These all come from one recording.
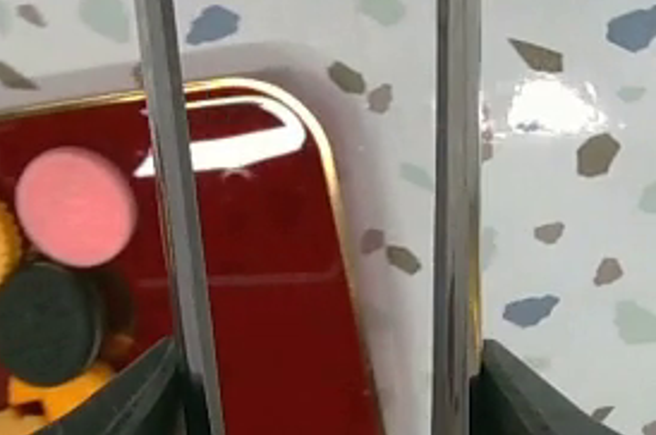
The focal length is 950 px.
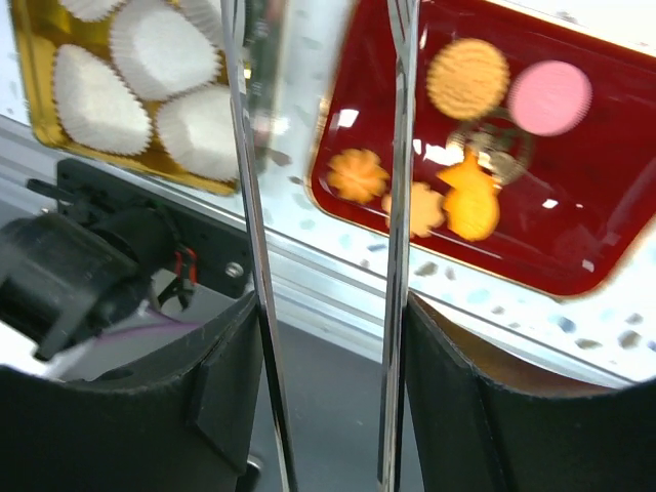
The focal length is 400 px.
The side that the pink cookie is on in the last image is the right.
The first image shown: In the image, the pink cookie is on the left.
